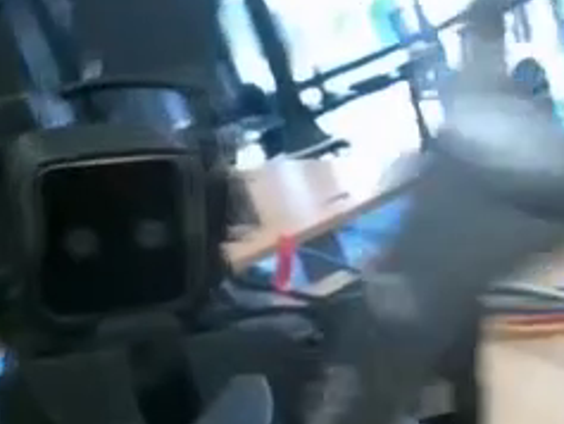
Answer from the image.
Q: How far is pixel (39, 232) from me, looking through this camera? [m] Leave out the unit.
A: 0.194
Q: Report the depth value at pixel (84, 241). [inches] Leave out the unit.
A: 7.8
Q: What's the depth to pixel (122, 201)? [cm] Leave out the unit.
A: 20.0
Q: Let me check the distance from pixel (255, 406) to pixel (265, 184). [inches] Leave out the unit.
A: 96.4
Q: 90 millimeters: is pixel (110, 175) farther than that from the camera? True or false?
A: true
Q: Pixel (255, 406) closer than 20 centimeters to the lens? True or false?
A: true
